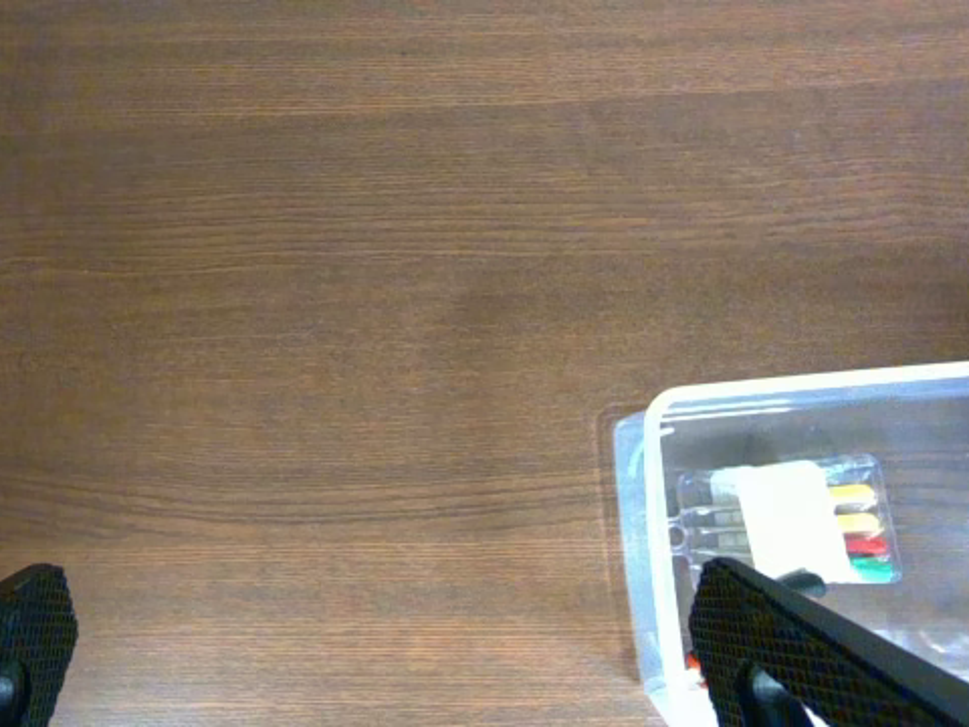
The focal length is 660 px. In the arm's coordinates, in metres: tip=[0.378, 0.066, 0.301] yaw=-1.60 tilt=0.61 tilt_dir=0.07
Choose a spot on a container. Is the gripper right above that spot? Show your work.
Container: pixel (913, 433)
Where the gripper would land: (418, 498)
Error right in the picture ~ 0.298 m
Error up in the picture ~ 0.042 m
Picture right, in the arm's axes = (cos(yaw), sin(yaw)) = (cos(-1.60), sin(-1.60)) = (-0.029, -1.000)
Picture up, in the arm's axes = (-sin(yaw), cos(yaw)) = (1.000, -0.029)
Move = error right * picture right + error up * picture up = 0.298 * (-0.029, -1.000) + 0.042 * (1.000, -0.029) = (0.033, -0.299) m
New position = tip + move = (0.378, 0.066) + (0.033, -0.299) = (0.411, -0.233) m
Length of the move = sqrt(0.033**2 + (-0.299)**2) = 0.301 m
Lined up (within 0.02 m)? 0.301 >= 0.02, so no
